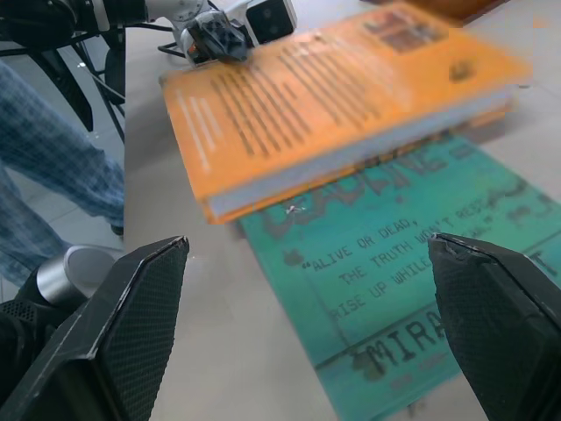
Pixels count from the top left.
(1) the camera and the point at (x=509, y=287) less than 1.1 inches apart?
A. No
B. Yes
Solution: A. No
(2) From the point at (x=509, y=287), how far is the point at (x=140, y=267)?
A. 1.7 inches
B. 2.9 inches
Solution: B. 2.9 inches
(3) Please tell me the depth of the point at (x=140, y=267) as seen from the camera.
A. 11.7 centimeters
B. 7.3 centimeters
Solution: B. 7.3 centimeters
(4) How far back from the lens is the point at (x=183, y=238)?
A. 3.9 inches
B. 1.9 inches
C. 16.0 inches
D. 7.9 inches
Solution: A. 3.9 inches
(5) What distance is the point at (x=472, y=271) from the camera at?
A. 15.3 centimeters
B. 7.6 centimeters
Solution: B. 7.6 centimeters
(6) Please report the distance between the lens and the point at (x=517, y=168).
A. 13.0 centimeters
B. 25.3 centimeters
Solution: B. 25.3 centimeters
